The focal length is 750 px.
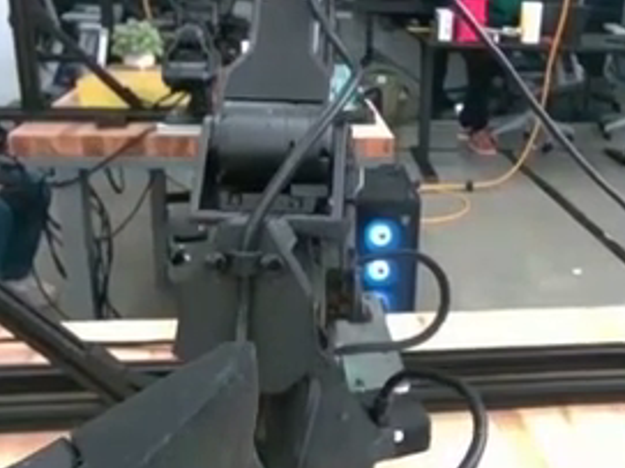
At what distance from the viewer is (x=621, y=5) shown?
171.68 inches

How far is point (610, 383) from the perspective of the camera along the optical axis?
24.72 inches

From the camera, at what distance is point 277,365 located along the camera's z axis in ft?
1.06

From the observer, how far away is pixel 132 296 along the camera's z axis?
2.47 m

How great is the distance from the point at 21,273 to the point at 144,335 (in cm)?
121.7

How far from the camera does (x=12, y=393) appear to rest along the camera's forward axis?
630mm

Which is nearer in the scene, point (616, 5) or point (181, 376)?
point (181, 376)

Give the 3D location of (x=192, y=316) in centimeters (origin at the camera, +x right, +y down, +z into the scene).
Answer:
(-5.0, 3.5, 32.5)

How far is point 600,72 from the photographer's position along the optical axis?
15.124 ft

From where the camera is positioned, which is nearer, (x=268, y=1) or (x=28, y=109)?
(x=268, y=1)

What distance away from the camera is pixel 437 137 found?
4391mm

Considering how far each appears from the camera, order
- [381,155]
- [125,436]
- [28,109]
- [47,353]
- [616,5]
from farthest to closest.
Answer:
1. [616,5]
2. [28,109]
3. [381,155]
4. [47,353]
5. [125,436]

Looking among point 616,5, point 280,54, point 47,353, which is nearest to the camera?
point 280,54

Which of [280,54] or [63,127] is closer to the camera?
[280,54]

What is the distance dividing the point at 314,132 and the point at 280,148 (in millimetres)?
25

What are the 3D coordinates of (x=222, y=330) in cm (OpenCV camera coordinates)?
(-3.7, 4.1, 32.3)

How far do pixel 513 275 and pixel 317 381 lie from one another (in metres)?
2.71

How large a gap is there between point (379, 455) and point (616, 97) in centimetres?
486.5

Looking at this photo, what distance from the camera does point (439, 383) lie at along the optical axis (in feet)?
2.05

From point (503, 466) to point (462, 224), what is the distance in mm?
2976

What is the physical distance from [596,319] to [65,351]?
0.51m

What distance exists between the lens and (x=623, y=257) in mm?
2908

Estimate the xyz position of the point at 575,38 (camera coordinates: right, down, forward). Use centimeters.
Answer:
(140.6, -104.8, 390.2)
